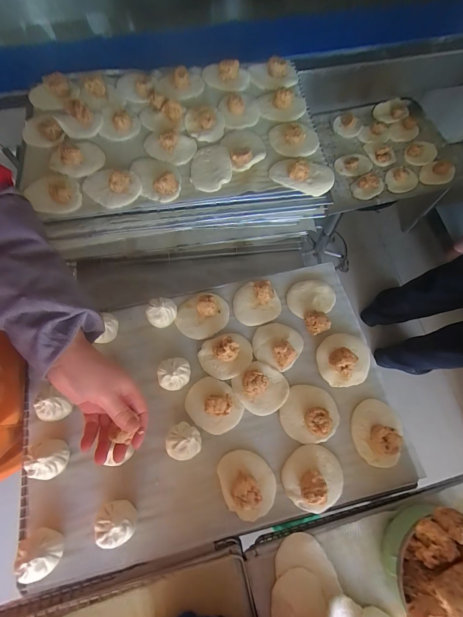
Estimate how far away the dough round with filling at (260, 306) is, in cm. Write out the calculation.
Opposite edges: (232, 304), (281, 304)
Physical size ~ 9.0 cm
Apparent size = 281 - 232 = 49 px
Focal length ~ 280 px
Distance from the camera = focal length * physical size / apparent size = 280 * 9.0 / 49 = 51.4 cm
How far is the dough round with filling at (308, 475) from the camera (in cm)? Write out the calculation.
Opposite edges: (312, 444), (312, 513)
Physical size ~ 10.2 cm
Apparent size = 513 - 444 = 69 px
Distance from the camera = focal length * physical size / apparent size = 280 * 10.2 / 69 = 41.4 cm
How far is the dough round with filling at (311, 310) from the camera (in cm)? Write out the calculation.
Opposite edges: (312, 279), (312, 334)
Physical size ~ 10.2 cm
Apparent size = 334 - 279 = 55 px
Distance from the camera = focal length * physical size / apparent size = 280 * 10.2 / 55 = 51.9 cm
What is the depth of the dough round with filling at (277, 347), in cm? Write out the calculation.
Opposite edges: (254, 333), (299, 356)
Physical size ~ 8.7 cm
Apparent size = sqrt((299 - 254)**2 + (356 - 333)**2) = 51 px
Distance from the camera = focal length * physical size / apparent size = 280 * 8.7 / 51 = 47.8 cm
